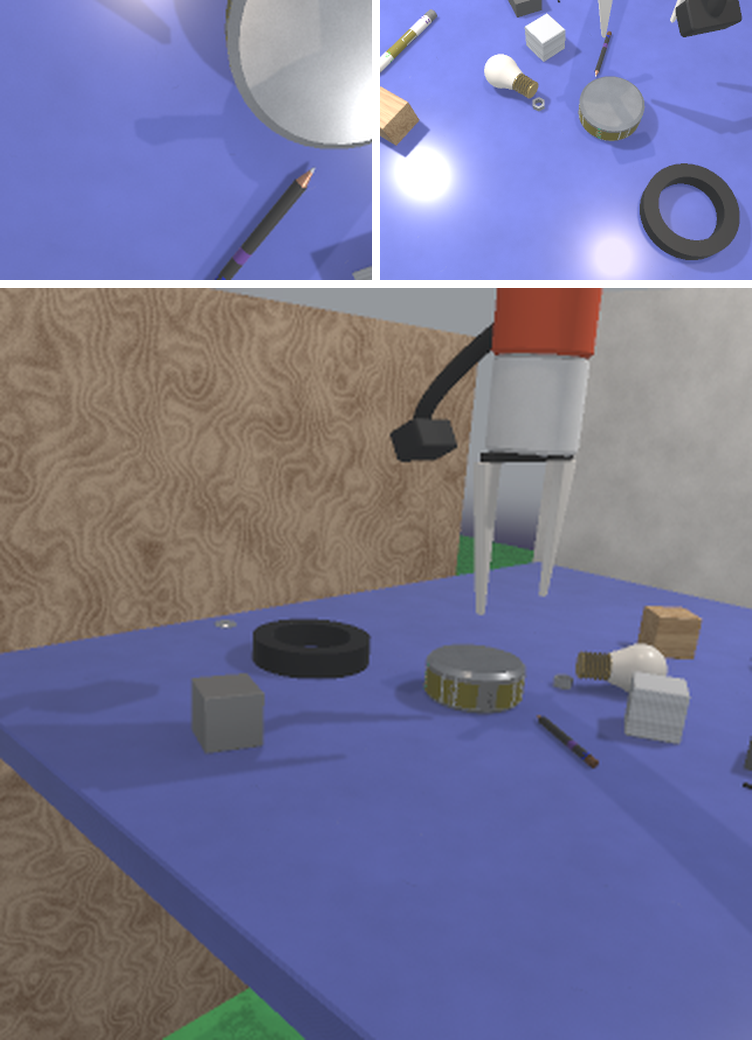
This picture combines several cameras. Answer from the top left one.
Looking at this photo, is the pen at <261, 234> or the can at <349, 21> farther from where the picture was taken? the pen
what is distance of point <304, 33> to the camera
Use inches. about 6.3 in
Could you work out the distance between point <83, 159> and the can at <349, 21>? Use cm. about 13.0 cm
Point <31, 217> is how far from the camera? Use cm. about 23.6 cm
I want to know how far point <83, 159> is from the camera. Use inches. about 8.7 in
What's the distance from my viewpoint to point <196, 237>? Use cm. about 23.6 cm
